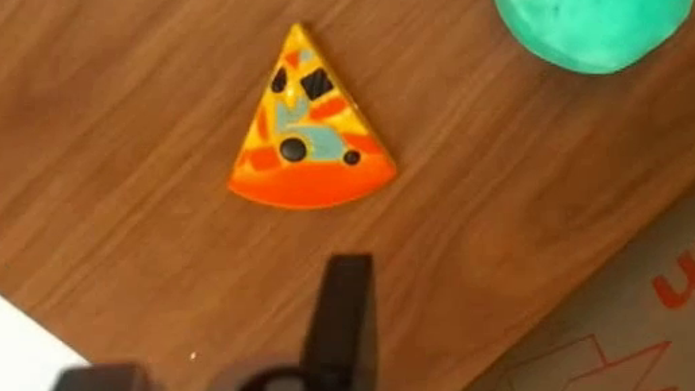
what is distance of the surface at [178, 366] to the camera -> ~17.8 inches
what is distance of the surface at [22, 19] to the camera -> ~15.8 inches
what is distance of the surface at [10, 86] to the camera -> ~16.2 inches
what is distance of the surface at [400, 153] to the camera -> ~15.9 inches
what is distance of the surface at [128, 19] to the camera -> ~15.6 inches
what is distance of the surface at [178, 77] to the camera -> ~15.8 inches
